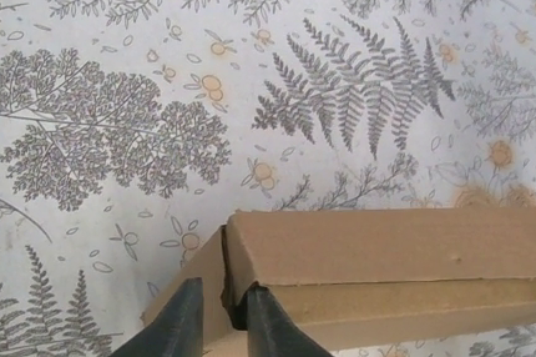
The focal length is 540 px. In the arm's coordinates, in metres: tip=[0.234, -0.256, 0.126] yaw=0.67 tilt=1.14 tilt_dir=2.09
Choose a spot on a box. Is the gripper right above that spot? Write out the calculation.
Box: pixel (382, 277)
Spot straight below the gripper: (220, 298)
Gap right in the picture ≈ 0.046 m
Gap up in the picture ≈ 0.007 m
Picture right, in the arm's axes = (cos(yaw), sin(yaw)) = (cos(0.67), sin(0.67)) = (0.784, 0.621)
Picture up, in the arm's axes = (-sin(yaw), cos(yaw)) = (-0.621, 0.784)
Move = gap right × picture right + gap up × picture up = 0.046 × (0.784, 0.621) + 0.007 × (-0.621, 0.784) = (0.032, 0.034) m
Target = tip + move = (0.234, -0.256) + (0.032, 0.034) = (0.266, -0.222) m
Distance to move = √(0.032² + 0.034²) = 0.047 m
Lined up (within 0.02 m)? 0.047 ≥ 0.02, so no
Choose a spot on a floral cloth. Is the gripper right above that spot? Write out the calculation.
Floral cloth: pixel (10, 100)
Spot straight below the gripper: (220, 298)
Gap right in the picture ≈ -0.076 m
Gap up in the picture ≈ 0.111 m
Picture right, in the arm's axes = (cos(yaw), sin(yaw)) = (cos(0.67), sin(0.67)) = (0.784, 0.621)
Picture up, in the arm's axes = (-sin(yaw), cos(yaw)) = (-0.621, 0.784)
Move = gap right × picture right + gap up × picture up = -0.076 × (0.784, 0.621) + 0.111 × (-0.621, 0.784) = (-0.129, 0.040) m
Target = tip + move = (0.234, -0.256) + (-0.129, 0.040) = (0.105, -0.216) m
Distance to move = √((-0.129)² + 0.040²) = 0.135 m
Lined up (within 0.02 m)? 0.135 ≥ 0.02, so no
